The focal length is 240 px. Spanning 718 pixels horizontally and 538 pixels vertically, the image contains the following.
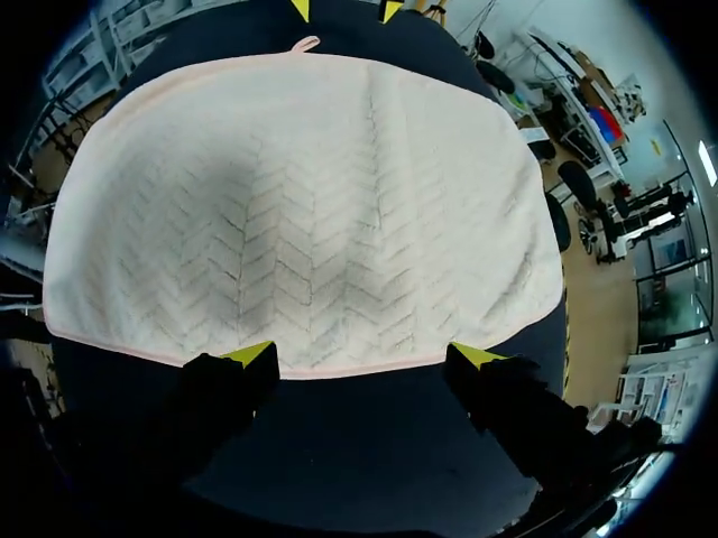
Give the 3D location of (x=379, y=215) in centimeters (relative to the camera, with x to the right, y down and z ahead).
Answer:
(1.2, -4.1, 18.7)

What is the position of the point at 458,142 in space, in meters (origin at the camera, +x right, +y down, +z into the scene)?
(0.109, -0.145, 0.233)

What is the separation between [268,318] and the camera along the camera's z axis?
0.519 feet

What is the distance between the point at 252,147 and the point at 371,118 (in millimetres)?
124

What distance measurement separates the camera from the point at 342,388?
15.7 cm

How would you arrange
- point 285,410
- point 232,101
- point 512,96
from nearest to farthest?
point 285,410, point 232,101, point 512,96

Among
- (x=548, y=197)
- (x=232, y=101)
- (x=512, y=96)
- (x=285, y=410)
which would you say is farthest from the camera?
(x=512, y=96)

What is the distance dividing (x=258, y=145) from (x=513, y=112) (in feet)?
6.826

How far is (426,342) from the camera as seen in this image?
17.3cm

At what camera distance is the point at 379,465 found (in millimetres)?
147

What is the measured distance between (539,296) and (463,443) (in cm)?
17.4

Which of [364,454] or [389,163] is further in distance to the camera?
[389,163]

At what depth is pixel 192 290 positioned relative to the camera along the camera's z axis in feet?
0.486

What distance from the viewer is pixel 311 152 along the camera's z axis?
0.628ft

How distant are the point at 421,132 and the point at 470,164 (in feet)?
0.213

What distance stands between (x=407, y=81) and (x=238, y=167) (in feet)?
0.798

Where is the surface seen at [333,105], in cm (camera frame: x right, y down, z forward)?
(-3.3, -17.3, 20.9)

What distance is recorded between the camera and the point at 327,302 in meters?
0.169

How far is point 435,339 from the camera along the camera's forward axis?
175 millimetres

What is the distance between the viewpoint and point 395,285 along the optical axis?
17.8 centimetres

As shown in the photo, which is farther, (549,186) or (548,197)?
(549,186)

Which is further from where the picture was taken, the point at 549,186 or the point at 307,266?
the point at 549,186

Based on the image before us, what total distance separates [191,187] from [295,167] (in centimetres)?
10.0
